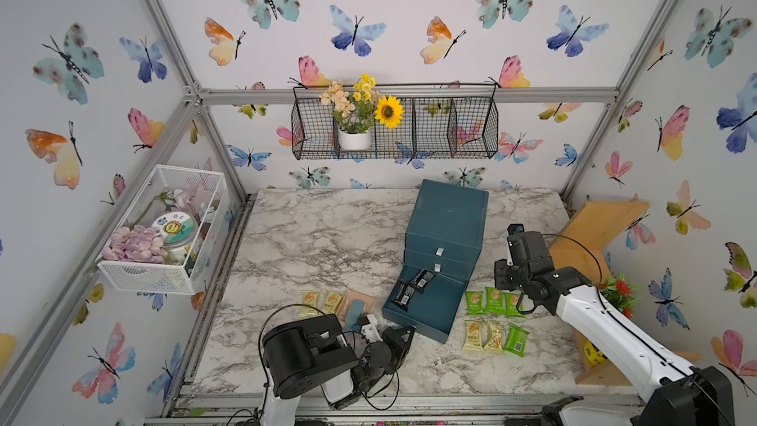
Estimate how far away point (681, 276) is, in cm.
79.3
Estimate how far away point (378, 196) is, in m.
1.23
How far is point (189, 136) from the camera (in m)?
0.97
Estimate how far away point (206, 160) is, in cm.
105.3
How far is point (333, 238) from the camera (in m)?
1.10
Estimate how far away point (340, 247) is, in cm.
108.5
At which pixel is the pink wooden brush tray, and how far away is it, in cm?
(352, 305), 95.1 cm
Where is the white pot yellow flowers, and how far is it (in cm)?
(358, 106), 86.9 cm
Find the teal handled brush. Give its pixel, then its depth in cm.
(355, 311), 93.4 cm
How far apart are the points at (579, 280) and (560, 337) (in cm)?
40.2
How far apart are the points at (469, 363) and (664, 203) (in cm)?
61.1
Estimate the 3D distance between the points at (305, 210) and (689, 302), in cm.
108.4
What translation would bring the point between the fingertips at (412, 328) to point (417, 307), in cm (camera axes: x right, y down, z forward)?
1.7, -4.0, 6.5
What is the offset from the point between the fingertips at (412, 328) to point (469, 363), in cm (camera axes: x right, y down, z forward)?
14.1, 8.0, -2.5
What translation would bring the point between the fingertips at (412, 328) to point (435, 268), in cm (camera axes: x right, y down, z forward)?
6.1, -15.7, 1.7
